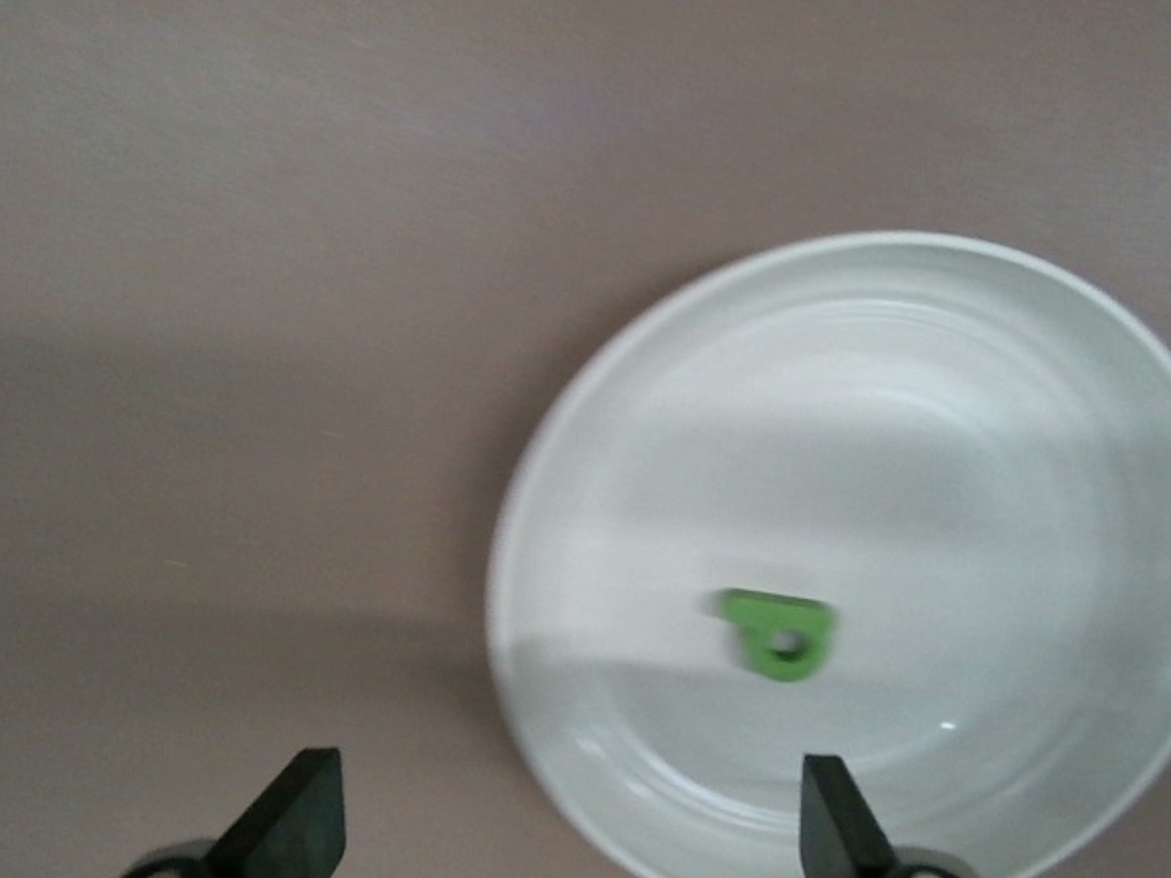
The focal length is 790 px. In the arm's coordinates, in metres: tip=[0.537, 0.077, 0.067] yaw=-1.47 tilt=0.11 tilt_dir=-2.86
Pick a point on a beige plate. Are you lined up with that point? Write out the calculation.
Beige plate: pixel (1111, 403)
Spot straight below the gripper: (585, 653)
Offset right in the image: about 0.140 m
Offset up in the image: about 0.069 m
Image right, in the arm's axes = (cos(yaw), sin(yaw)) = (cos(-1.47), sin(-1.47)) = (0.101, -0.995)
Image up, in the arm's axes = (-sin(yaw), cos(yaw)) = (0.995, 0.101)
Move = offset right * image right + offset up * image up = 0.140 * (0.101, -0.995) + 0.069 * (0.995, 0.101) = (0.083, -0.132) m
New position = tip + move = (0.537, 0.077) + (0.083, -0.132) = (0.620, -0.055) m
Distance to move = sqrt(0.083^2 + (-0.132)^2) = 0.156 m
Lined up (within 0.02 m)? 0.156 >= 0.02, so no
